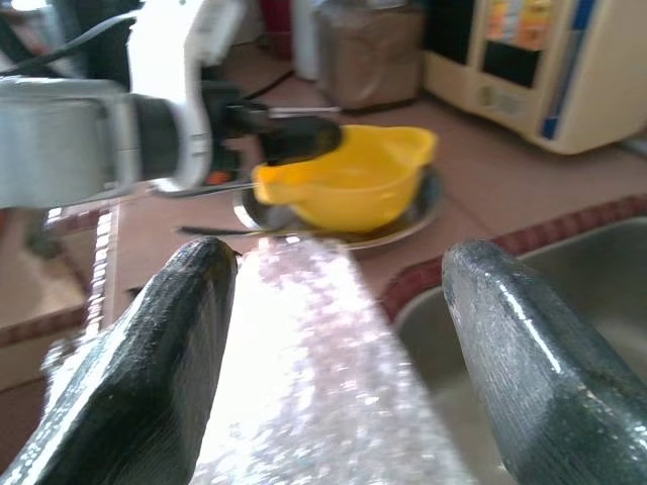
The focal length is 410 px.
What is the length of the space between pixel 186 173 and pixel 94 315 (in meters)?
0.13

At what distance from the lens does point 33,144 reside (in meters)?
0.18

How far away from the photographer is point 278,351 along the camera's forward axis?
0.20 m

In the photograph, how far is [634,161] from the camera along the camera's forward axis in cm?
37.3

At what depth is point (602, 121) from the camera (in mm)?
345

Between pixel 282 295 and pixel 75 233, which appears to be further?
pixel 75 233

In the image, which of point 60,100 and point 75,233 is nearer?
point 60,100

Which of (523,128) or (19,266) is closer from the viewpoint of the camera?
(523,128)

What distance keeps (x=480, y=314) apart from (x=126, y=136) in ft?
0.63

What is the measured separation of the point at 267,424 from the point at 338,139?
19.5cm

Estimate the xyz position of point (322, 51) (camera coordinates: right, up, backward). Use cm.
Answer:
(0.2, 22.9, -49.7)

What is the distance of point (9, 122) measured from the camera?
0.17m

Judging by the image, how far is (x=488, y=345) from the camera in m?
0.07

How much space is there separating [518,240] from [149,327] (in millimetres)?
304

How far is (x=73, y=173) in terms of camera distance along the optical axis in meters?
0.19

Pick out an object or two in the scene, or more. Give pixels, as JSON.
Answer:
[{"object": "yellow bowl", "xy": [349, 182]}]

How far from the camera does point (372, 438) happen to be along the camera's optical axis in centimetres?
15.6

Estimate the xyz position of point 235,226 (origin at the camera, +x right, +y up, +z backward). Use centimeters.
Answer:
(-7.3, 0.8, -34.2)
